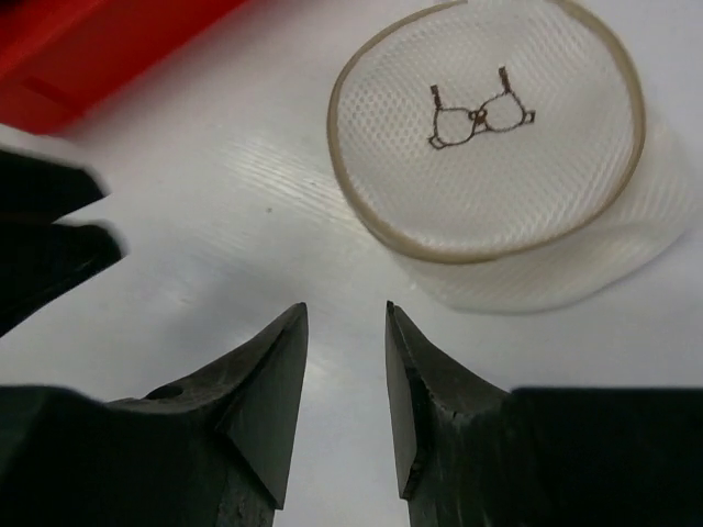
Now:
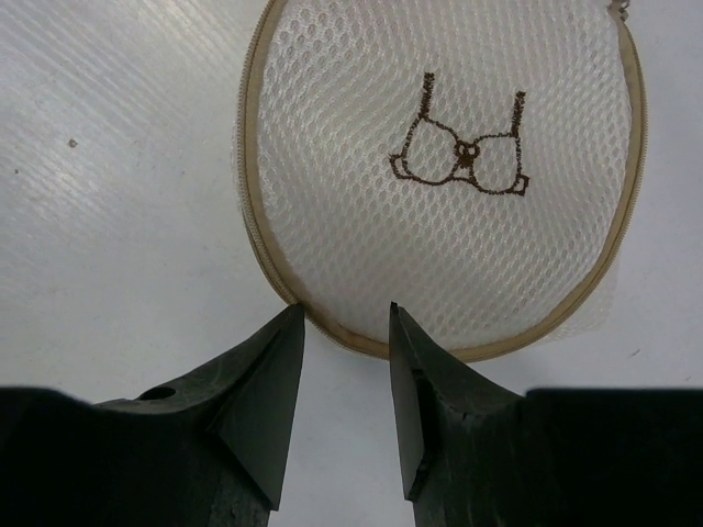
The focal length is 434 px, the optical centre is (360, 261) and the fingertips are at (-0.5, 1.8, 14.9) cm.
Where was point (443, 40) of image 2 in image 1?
[435, 67]
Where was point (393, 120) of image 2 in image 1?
[421, 119]
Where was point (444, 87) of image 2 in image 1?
[446, 89]
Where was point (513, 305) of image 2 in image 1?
[567, 202]
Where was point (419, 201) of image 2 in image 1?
[456, 156]
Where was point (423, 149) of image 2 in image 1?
[447, 126]
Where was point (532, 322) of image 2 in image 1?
[592, 209]
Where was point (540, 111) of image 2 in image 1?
[523, 71]
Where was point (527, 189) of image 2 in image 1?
[536, 117]
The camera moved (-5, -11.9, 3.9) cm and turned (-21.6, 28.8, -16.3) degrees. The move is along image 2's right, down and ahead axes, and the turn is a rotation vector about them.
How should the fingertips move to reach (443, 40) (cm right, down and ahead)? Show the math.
Same point in image 1: (435, 67)
Lens distortion: small
Corrected for the turn = (435, 67) rotated by (21.6, -28.8, 16.3) degrees = (299, -179)
Disparity in y = -179 − 40 = -219 px
Pixels from centre = -179 − 261 = -440 px
Depth = (focal length × move down − pixels from centre × move ahead) ÷ disparity = (434 × (-11.9) − (-440) × 3.9) ÷ (-219) = (-5164.6 − (-1716)) ÷ (-219) = -3448.6 ÷ (-219) = 15.7 cm
Right of the camera = (x − centre x) × depth ÷ focal length = (443 − 360) × 15.7 ÷ 434 = 3.0 cm
Down from the camera = (y − centre y) × depth ÷ focal length = (40 − 261) × 15.7 ÷ 434 = -8.0 cm
Offset = (right, down, depth) − fingertips = (3.0, -8.0, 15.7) − (-0.5, 1.8, 14.9) = (3.5, -9.8, 0.8) cm
Is that point where the fingertips would close? no
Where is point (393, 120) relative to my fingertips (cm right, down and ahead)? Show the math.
Same point in image 1: (421, 119)
Lens distortion: small
Corrected for the turn = (421, 119) rotated by (21.6, -28.8, 16.3) degrees = (262, -114)
Disparity in y = -114 − 120 = -234 px
Pixels from centre = -114 − 261 = -375 px
Depth = (focal length × move down − pixels from centre × move ahead) ÷ disparity = (434 × (-11.9) − (-375) × 3.9) ÷ (-234) = (-5164.6 − (-1462.5)) ÷ (-234) = -3702.1 ÷ (-234) = 15.8 cm
Right of the camera = (x − centre x) × depth ÷ focal length = (393 − 360) × 15.8 ÷ 434 = 1.2 cm
Down from the camera = (y − centre y) × depth ÷ focal length = (120 − 261) × 15.8 ÷ 434 = -5.1 cm
Offset = (right, down, depth) − fingertips = (1.2, -5.1, 15.8) − (-0.5, 1.8, 14.9) = (1.7, -6.9, 0.9) cm
Is that point where the fingertips would close? no
